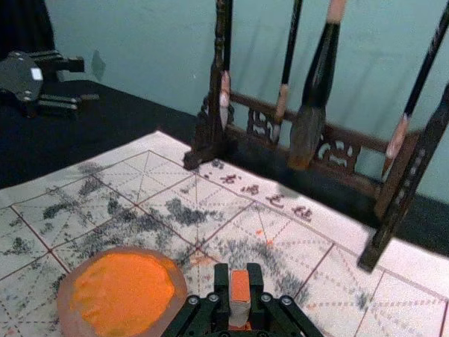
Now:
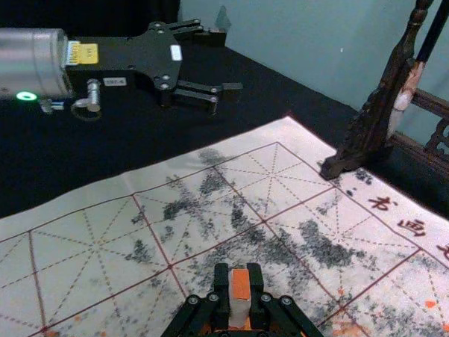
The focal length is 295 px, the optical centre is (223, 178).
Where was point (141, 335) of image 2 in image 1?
[21, 306]
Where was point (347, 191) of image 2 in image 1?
[205, 175]
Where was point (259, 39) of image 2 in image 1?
[131, 75]
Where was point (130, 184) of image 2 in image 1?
[7, 198]
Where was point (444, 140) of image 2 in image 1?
[254, 123]
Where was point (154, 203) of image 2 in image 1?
[33, 209]
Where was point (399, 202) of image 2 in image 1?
[242, 176]
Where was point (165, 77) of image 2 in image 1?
[27, 92]
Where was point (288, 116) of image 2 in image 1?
[158, 131]
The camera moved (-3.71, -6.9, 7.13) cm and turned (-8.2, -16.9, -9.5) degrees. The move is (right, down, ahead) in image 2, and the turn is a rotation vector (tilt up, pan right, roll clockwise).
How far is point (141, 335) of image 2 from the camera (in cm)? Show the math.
Match in image 1: (21, 306)
Lens distortion: small
With the camera's turn undone = (21, 306) rotated by (8.2, 16.9, 9.5) degrees = (124, 223)
Parallax in y = 223 - 335 = -112 px
Pixels from centre = 223 - 178 = 45 px
Depth = (focal length · move down - pixels from centre · move ahead) / parallax = (295 · (-6.9) - 45 · 7.13) / (-112) = (-2035.5 - 320.85) / (-112) = -2356.35 / (-112) = 21.0 cm
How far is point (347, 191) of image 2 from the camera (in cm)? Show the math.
Match in image 1: (205, 175)
Lens distortion: small
With the camera's turn undone = (205, 175) rotated by (8.2, 16.9, 9.5) degrees = (298, 136)
Parallax in y = 136 - 191 = -55 px
Pixels from centre = 136 - 178 = -42 px
Depth = (focal length · move down - pixels from centre · move ahead) / parallax = (295 · (-6.9) - (-42) · 7.13) / (-55) = (-2035.5 - (-299.46)) / (-55) = -1736.04 / (-55) = 31.6 cm
